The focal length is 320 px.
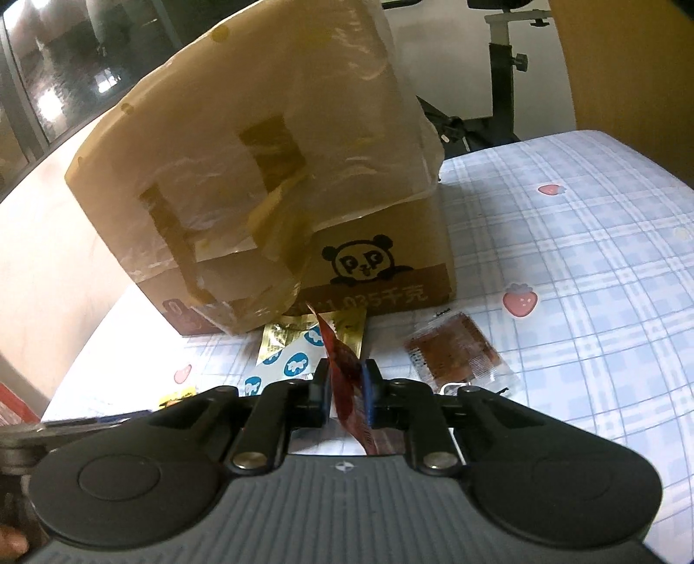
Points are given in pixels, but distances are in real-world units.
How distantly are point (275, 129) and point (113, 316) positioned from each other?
533 millimetres

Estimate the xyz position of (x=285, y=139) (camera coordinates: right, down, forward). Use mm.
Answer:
(-31, -78, 155)

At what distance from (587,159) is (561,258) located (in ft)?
0.645

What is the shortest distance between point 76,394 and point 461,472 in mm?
519

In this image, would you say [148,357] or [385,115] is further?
[148,357]

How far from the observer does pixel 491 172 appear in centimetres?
33.1

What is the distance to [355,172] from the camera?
0.161 m

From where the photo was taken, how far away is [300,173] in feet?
0.546

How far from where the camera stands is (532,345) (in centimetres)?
16.0

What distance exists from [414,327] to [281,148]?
0.448 feet

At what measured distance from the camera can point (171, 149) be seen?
16.7 cm

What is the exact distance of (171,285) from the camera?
261 millimetres

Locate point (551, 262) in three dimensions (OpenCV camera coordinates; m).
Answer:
(0.147, -0.019, 0.197)

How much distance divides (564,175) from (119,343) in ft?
1.995

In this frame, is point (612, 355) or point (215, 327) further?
point (215, 327)

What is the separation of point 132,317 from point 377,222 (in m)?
0.441

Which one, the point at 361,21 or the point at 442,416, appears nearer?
the point at 442,416

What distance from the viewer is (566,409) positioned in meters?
0.124

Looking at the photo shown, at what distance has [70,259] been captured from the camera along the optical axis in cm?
83.1

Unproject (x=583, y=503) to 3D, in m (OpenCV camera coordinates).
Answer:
(0.041, 0.037, 0.034)

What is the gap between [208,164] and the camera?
172 mm

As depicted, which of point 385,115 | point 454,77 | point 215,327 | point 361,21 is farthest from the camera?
point 454,77

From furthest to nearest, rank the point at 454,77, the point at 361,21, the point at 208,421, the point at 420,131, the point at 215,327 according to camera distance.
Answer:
the point at 454,77 > the point at 215,327 > the point at 420,131 > the point at 361,21 > the point at 208,421
